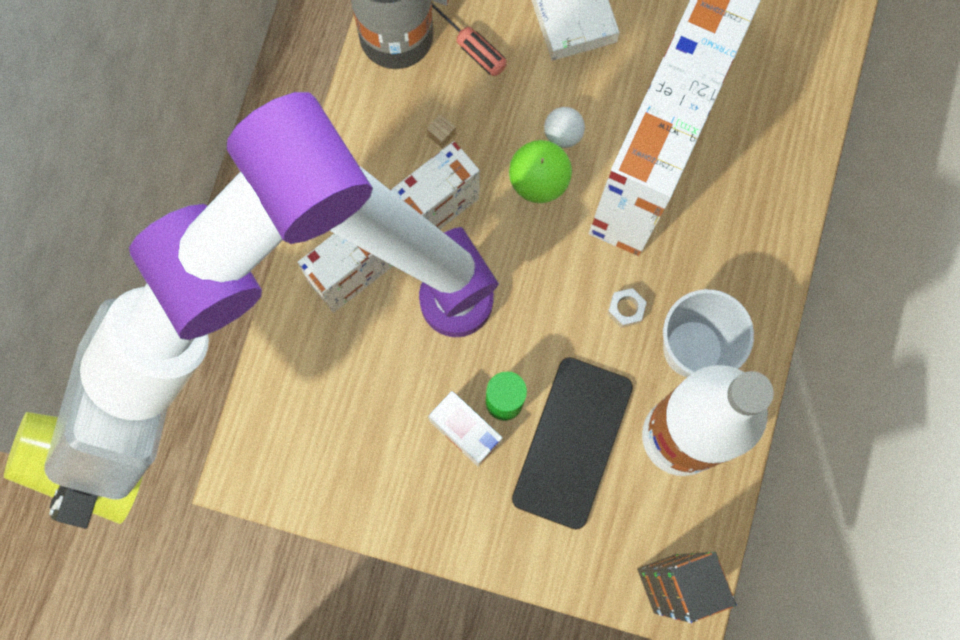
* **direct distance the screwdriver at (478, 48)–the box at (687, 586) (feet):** 1.9
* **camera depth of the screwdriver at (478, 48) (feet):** 4.1
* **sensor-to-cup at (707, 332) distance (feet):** 3.9
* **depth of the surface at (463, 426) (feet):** 3.7
